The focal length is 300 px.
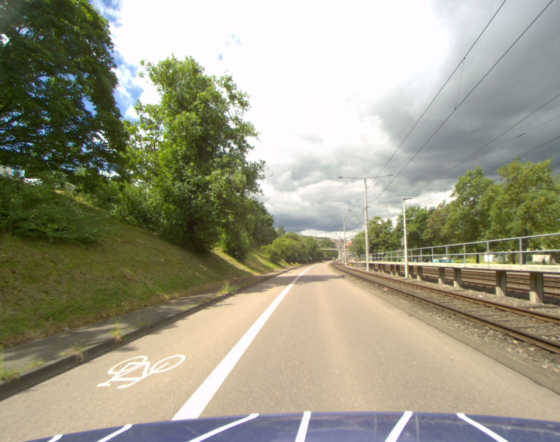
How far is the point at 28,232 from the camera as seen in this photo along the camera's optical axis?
933 centimetres

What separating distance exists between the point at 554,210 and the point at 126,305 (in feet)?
94.5

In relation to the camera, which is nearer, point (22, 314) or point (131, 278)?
point (22, 314)

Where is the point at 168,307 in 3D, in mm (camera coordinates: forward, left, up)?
(10560, 3866, -3074)

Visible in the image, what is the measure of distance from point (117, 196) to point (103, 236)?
398 inches

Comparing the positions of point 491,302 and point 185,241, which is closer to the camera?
point 491,302

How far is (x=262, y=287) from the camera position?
18.7 m

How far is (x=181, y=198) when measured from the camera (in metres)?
20.7

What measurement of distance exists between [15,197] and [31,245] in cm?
148

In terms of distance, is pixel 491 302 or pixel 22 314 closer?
pixel 22 314

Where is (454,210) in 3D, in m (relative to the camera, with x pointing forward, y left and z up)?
(32.71, -20.01, 1.14)

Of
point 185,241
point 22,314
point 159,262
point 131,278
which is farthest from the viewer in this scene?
point 185,241

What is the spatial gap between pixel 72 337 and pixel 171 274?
8033 millimetres

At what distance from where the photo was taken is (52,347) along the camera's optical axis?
5848mm

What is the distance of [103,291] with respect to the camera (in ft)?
31.6

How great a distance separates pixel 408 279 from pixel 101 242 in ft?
55.9

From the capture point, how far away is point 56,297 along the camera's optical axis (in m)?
7.94

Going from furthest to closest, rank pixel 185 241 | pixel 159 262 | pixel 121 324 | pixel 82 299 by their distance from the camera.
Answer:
pixel 185 241 → pixel 159 262 → pixel 82 299 → pixel 121 324

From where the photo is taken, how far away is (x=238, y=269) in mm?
26490

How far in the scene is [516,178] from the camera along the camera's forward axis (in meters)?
24.0

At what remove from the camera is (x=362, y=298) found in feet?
38.2

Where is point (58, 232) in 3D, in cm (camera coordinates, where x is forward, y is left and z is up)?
(1072, 727, -46)

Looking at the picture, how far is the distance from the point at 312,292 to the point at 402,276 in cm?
1189
